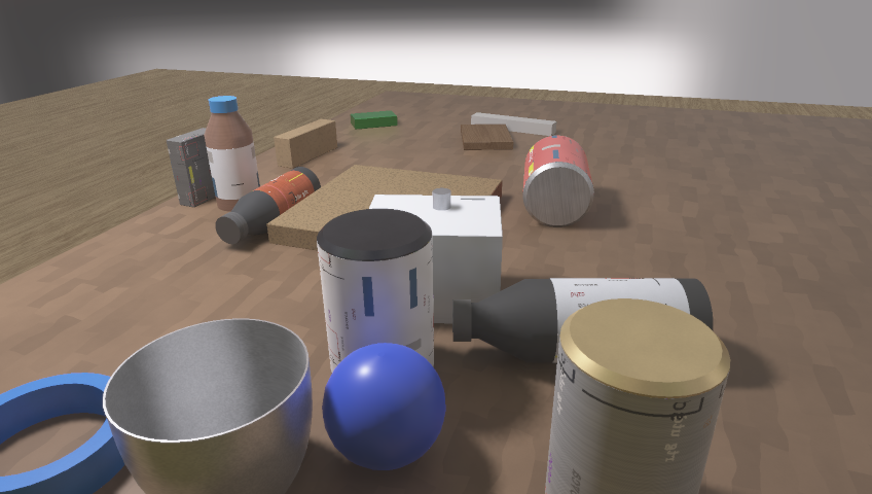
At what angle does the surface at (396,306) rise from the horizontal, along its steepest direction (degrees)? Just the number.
90
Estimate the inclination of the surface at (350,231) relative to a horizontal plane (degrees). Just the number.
0
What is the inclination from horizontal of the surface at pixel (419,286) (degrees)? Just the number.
90
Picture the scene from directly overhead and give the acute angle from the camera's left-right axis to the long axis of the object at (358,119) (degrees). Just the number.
17
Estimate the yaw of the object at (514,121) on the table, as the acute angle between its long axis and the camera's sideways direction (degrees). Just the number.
28
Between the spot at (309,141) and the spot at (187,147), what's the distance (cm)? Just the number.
21
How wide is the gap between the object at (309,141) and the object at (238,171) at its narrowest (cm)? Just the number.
11
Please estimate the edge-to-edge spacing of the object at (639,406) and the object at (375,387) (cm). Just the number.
6
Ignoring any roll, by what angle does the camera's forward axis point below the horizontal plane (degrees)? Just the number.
26
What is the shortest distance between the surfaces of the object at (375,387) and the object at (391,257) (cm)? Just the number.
1
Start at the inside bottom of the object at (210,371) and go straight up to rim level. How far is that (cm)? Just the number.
7
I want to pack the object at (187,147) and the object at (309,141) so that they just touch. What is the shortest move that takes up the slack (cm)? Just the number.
11
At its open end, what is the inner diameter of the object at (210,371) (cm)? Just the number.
10
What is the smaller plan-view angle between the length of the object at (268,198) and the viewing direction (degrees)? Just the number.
22
